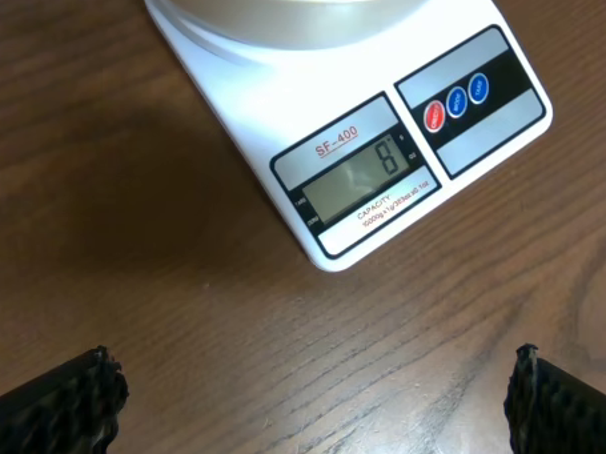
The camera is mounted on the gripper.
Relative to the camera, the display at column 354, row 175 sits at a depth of 20.4 cm.
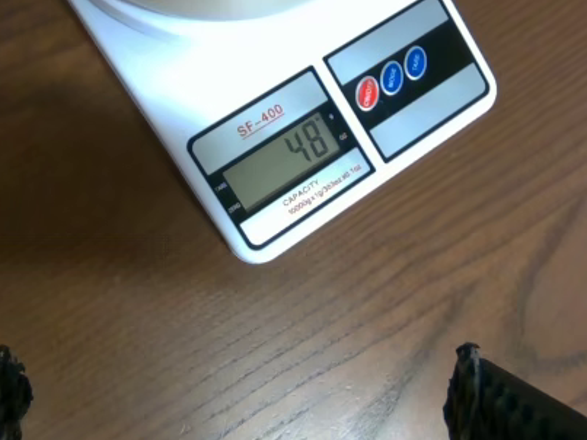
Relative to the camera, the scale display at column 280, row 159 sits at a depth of 20.5 cm.
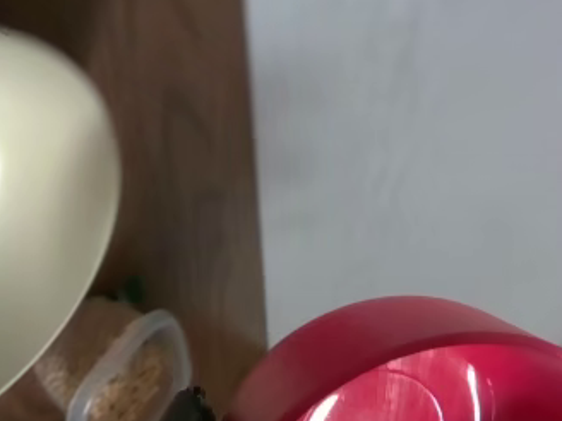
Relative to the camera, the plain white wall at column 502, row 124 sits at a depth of 41.7 cm.
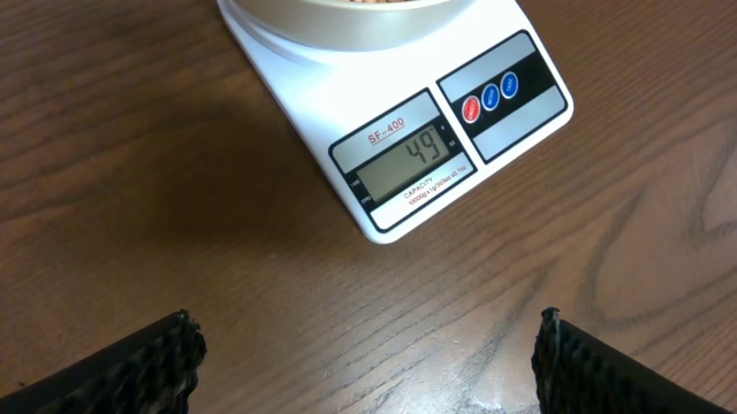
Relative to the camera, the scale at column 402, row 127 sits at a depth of 20.5 cm.
